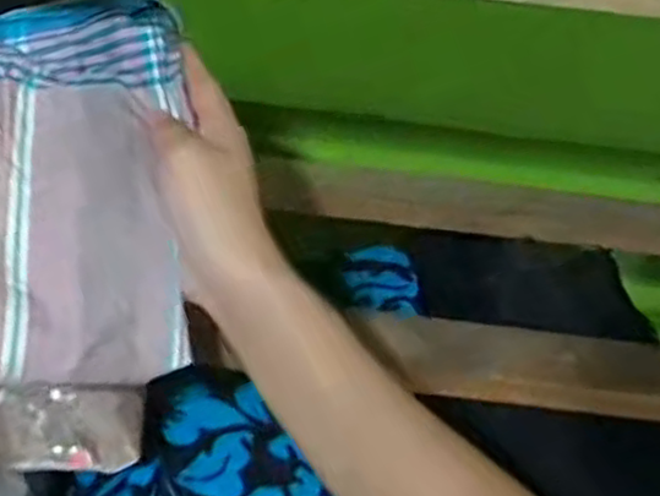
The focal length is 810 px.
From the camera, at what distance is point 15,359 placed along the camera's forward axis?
340 millimetres

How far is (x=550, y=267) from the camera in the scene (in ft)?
1.977

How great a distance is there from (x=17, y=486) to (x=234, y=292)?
233 millimetres

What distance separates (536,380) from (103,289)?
0.245 m

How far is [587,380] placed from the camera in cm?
48.3

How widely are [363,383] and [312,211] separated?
23.6 centimetres

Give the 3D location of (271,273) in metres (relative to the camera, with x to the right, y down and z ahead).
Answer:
(-0.027, 0.011, 0.360)

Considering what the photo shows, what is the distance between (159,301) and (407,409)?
0.381 ft

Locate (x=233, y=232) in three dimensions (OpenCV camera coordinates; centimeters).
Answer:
(-4.3, -0.7, 35.9)

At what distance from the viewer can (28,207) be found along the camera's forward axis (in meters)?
0.362

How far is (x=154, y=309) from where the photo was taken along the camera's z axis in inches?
14.59

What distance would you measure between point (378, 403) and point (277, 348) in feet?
0.156

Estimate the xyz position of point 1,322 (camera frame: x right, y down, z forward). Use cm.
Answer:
(-14.1, 3.3, 34.0)

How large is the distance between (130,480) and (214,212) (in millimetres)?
214

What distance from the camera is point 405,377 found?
1.509ft

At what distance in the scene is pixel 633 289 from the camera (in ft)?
3.080

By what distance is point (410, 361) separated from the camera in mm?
461

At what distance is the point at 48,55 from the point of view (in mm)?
410
